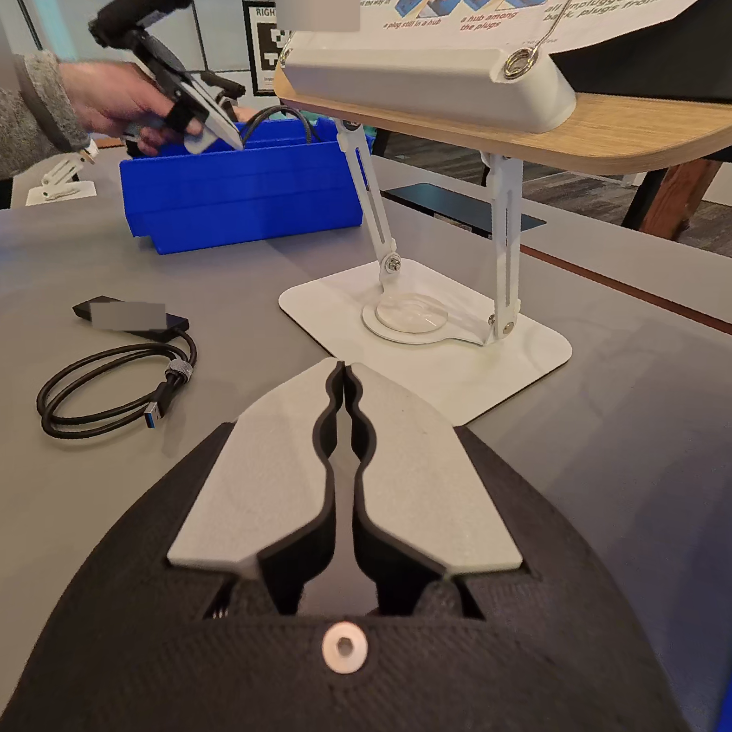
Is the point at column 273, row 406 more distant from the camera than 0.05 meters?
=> yes
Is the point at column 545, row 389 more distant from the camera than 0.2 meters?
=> yes
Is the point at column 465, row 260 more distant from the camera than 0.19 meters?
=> yes
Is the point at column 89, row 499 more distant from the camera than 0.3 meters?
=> no
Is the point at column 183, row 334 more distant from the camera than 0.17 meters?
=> yes
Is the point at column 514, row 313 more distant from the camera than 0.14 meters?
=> yes
